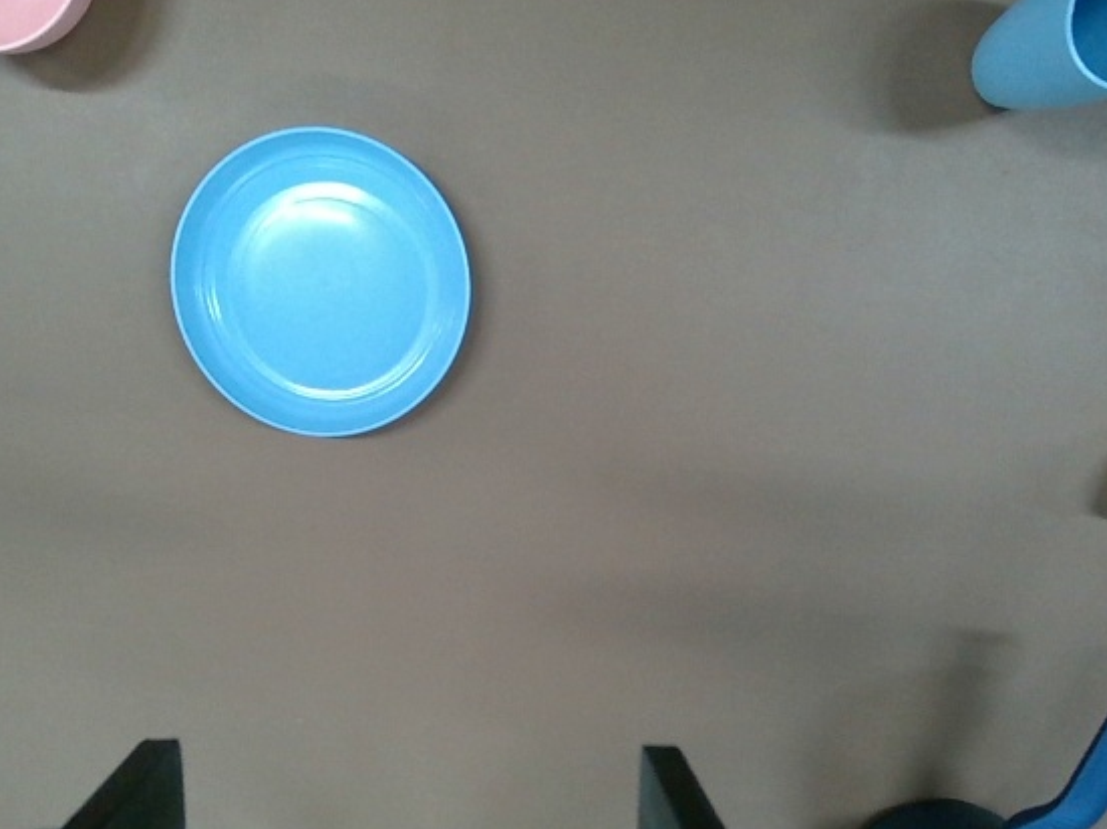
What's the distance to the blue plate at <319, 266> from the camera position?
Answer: 0.523m.
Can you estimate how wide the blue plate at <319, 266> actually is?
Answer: 0.197m.
